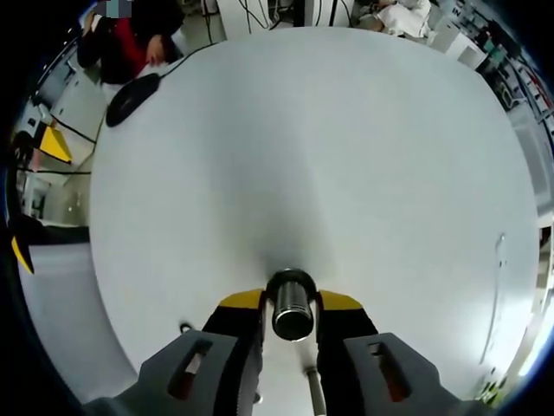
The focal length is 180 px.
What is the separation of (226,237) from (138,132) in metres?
0.193

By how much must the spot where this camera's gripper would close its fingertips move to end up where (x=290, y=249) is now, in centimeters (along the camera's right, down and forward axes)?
(0.2, -3.3, 1.7)

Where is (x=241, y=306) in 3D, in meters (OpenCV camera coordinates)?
(-0.021, 0.047, 0.082)

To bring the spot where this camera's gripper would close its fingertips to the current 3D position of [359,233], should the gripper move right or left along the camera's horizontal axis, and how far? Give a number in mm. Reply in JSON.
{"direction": "right", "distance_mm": 59}

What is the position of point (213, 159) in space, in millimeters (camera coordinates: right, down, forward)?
(-65, -48, 156)

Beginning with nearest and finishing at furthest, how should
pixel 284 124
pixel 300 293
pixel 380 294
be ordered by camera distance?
pixel 300 293 < pixel 380 294 < pixel 284 124

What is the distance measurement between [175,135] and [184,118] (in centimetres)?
2.4

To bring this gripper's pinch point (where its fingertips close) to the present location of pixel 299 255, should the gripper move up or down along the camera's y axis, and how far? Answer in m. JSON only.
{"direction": "up", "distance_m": 0.028}

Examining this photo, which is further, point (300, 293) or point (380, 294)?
point (380, 294)

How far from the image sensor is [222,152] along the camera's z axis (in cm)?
15.7

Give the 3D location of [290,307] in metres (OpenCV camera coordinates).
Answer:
(0.003, 0.043, 0.076)

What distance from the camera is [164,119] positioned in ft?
0.552

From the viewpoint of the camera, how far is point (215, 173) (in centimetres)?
15.4

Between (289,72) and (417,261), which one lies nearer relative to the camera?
(417,261)

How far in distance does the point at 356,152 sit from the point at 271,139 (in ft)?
0.258

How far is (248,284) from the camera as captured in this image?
139 millimetres

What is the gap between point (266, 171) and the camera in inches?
6.01

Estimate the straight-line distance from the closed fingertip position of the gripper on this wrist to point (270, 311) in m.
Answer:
0.026

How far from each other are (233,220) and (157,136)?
0.474 ft

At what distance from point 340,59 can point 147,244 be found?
324 mm

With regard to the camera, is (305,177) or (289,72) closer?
(305,177)

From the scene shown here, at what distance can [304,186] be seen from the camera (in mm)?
150

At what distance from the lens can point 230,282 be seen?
14.0 cm

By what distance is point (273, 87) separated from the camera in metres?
0.168

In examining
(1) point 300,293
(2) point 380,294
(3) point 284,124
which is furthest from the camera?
(3) point 284,124

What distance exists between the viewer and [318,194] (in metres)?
0.149

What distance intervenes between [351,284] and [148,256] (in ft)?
0.633
